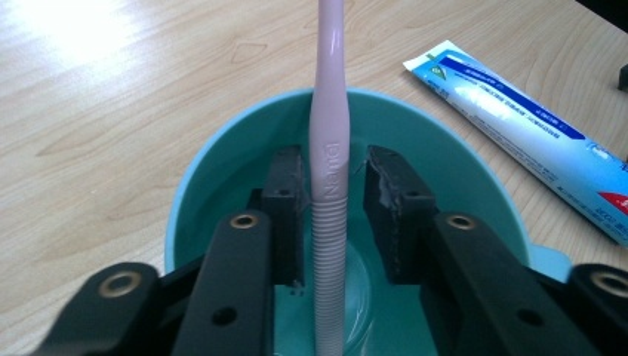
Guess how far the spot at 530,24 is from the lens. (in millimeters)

307 millimeters.

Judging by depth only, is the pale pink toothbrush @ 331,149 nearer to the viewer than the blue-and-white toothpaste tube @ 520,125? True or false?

True

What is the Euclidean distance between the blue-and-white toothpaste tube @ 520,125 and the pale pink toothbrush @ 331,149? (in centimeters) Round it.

approx 18 centimeters

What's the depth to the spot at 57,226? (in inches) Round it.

About 6 inches from the camera.

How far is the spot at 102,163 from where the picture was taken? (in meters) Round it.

That's 0.17 meters.

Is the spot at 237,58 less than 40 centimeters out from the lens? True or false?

True

